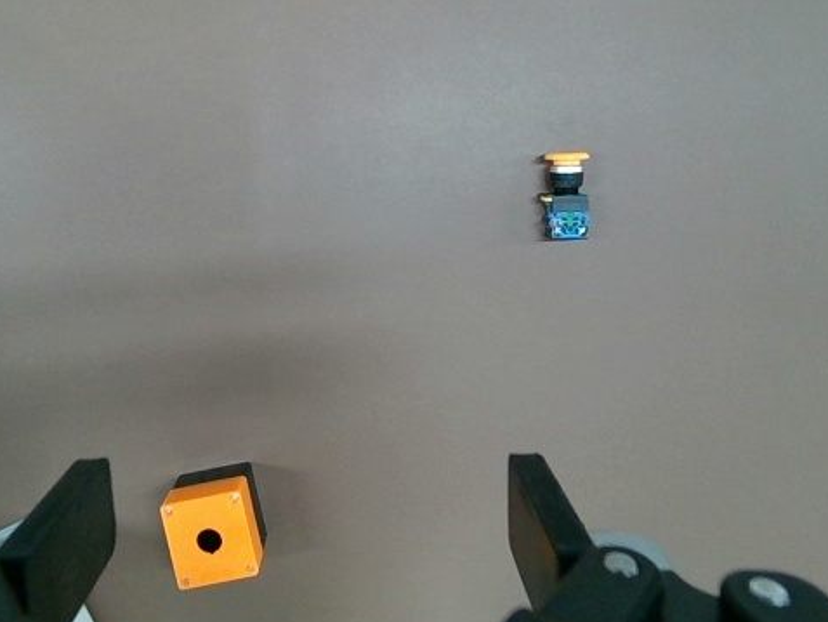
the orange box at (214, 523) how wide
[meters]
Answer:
About 0.081 m.
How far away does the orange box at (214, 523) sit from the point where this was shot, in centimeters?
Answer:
It's 57.5 cm away.
